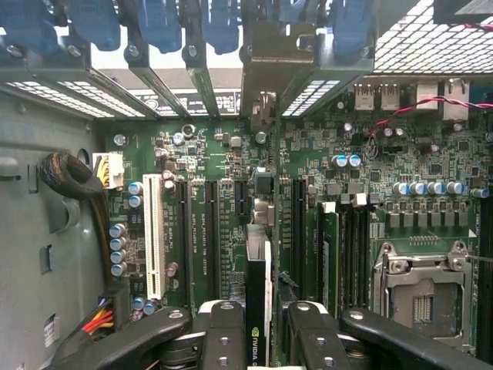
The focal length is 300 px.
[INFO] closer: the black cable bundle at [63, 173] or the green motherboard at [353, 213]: the black cable bundle
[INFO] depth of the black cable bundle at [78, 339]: 16.7 centimeters
